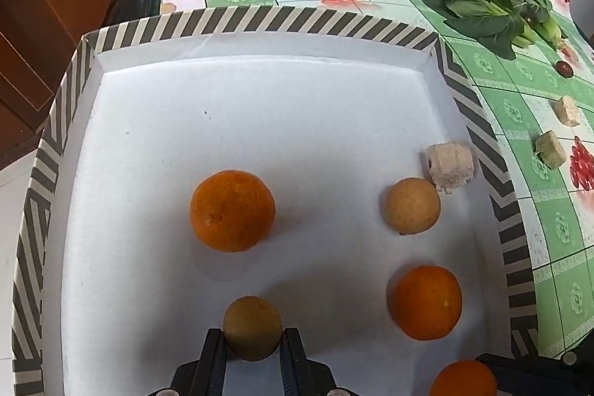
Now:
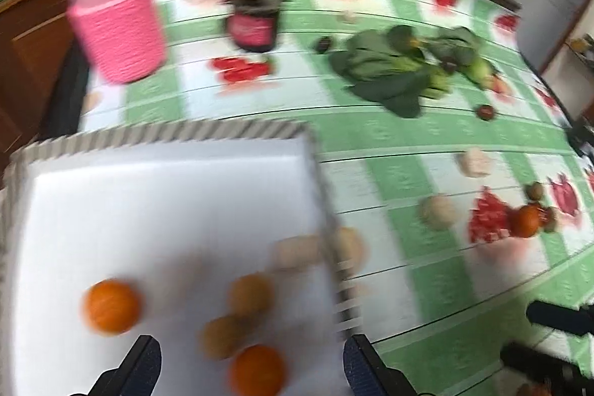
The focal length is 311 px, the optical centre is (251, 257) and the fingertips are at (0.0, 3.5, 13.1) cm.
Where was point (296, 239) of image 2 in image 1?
[450, 144]
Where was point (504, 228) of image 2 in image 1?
out of view
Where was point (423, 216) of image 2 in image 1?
[537, 151]
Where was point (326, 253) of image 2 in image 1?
[483, 163]
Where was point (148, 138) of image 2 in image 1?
[263, 24]
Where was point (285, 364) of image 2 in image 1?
[462, 287]
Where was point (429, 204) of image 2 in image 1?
[540, 140]
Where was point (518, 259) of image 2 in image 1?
out of view
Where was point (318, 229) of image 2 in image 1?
[463, 141]
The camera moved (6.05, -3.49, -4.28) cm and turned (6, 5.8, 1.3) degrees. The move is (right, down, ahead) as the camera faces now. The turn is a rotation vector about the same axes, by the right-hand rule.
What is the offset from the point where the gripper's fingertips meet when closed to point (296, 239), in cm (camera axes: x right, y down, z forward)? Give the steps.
Match in image 1: (450, 144)
Lens distortion: too large to triangulate
Depth by eye: about 18.4 cm
Right of the camera = (x - centre x) * depth / focal length = (296 - 251) * 18.4 / 311 = 2.7 cm
Down from the camera = (y - centre y) * depth / focal length = (239 - 257) * 18.4 / 311 = -1.1 cm
From the fingertips = (right, down, depth) - fingertips = (2.7, -1.1, 18.4) - (0.0, 3.5, 13.1) = (2.7, -4.6, 5.3) cm
Between the fingers? no
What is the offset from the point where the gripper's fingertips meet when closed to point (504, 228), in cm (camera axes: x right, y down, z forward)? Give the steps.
Match in image 1: out of view, so can't triangulate
Depth by eye: about 22.0 cm
Right of the camera: about 23.8 cm
Down from the camera: about -2.7 cm
From the fingertips = (right, down, depth) - fingertips = (23.8, -2.7, 22.0) - (0.0, 3.5, 13.1) = (23.8, -6.2, 8.9) cm
Between the fingers? no
